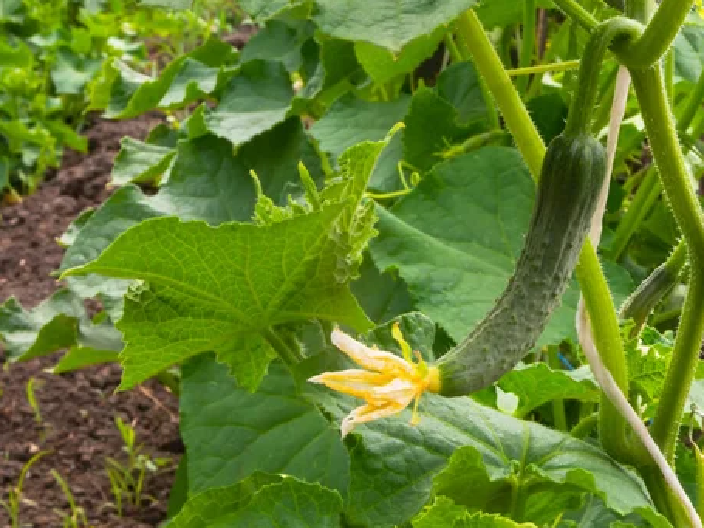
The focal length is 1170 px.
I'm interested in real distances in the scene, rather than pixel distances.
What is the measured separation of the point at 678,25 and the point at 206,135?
1.17 meters

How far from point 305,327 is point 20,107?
2.59 metres

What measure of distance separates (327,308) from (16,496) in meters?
1.30

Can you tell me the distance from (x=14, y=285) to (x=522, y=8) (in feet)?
5.37

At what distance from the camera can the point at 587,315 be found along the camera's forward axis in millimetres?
993

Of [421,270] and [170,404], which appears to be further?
[170,404]

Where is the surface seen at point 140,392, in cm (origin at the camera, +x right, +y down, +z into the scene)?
(-47, 28, 256)

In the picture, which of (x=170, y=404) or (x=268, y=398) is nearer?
(x=268, y=398)

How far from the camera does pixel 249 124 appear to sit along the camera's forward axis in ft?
6.03

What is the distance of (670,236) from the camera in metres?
1.94

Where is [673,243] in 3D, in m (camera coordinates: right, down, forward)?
(0.53, -0.03, 1.93)

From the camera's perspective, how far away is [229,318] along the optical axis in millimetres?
1168

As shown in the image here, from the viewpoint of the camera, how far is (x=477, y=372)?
80 cm

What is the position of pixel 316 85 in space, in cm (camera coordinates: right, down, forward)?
(-6, -30, 195)

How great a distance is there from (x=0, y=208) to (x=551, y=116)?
84.4 inches

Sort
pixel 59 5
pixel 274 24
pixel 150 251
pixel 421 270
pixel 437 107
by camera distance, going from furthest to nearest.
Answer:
1. pixel 59 5
2. pixel 274 24
3. pixel 437 107
4. pixel 421 270
5. pixel 150 251

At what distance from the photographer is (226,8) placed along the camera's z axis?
4.51m

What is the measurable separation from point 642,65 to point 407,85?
71.0 inches

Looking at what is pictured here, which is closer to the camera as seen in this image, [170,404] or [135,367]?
[135,367]

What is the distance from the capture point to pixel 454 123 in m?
1.80

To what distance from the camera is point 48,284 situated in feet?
9.64

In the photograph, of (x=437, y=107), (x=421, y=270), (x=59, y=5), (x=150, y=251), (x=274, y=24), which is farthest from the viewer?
(x=59, y=5)

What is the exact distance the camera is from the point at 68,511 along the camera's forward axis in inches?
87.6
